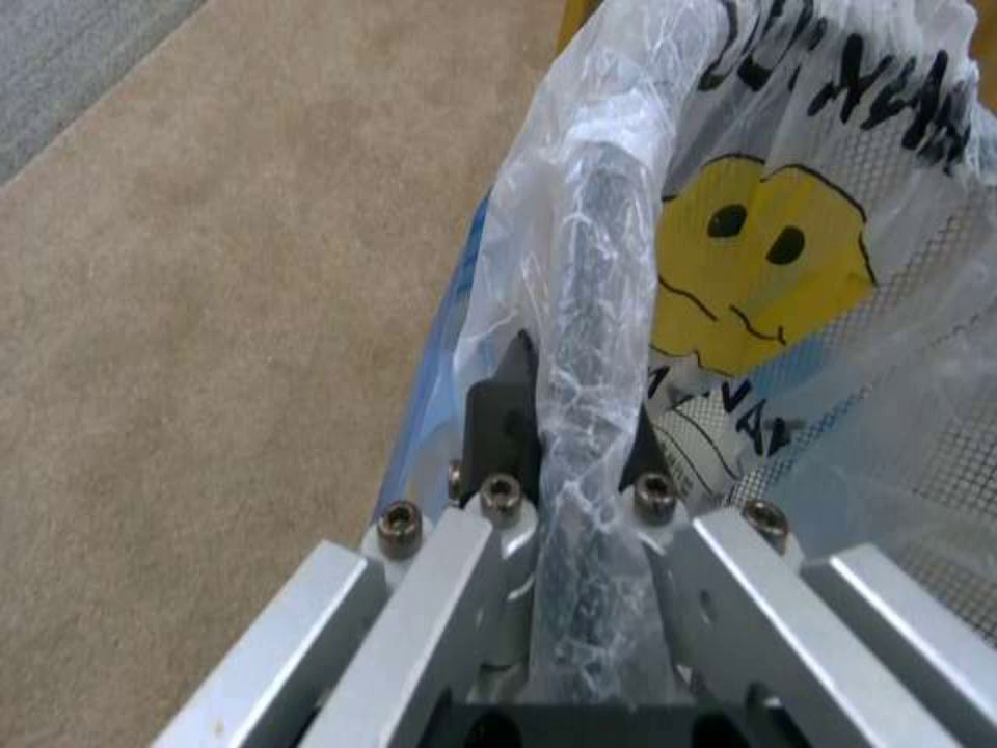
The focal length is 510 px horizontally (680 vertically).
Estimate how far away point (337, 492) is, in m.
0.469
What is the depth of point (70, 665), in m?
0.377
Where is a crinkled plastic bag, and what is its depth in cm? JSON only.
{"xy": [743, 185], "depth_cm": 17.5}
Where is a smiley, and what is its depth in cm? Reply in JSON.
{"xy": [763, 261], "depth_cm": 19.3}
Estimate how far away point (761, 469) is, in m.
0.240
